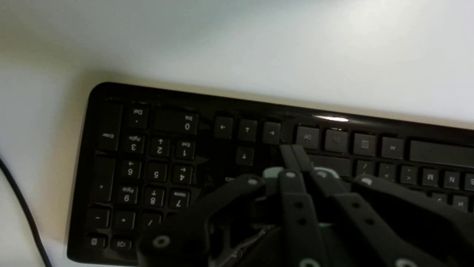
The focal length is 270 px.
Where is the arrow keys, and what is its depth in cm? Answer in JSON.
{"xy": [247, 130], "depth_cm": 20.9}
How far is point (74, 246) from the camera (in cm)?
20.2
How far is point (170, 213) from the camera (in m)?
0.206
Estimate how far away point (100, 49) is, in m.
0.214
